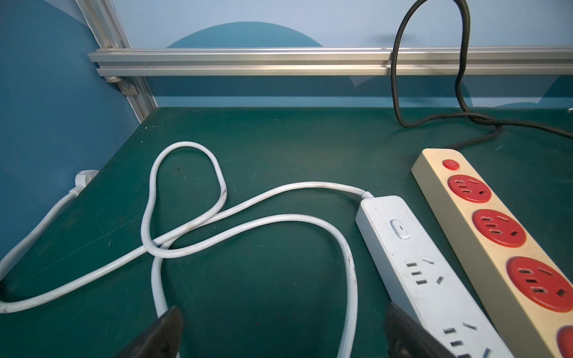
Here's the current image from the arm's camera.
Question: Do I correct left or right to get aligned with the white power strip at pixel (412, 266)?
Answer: right

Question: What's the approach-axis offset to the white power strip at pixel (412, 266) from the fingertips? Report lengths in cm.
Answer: 4.8 centimetres

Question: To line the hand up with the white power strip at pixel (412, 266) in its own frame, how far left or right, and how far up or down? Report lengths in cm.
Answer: 9.7 centimetres to the right and 2.4 centimetres down

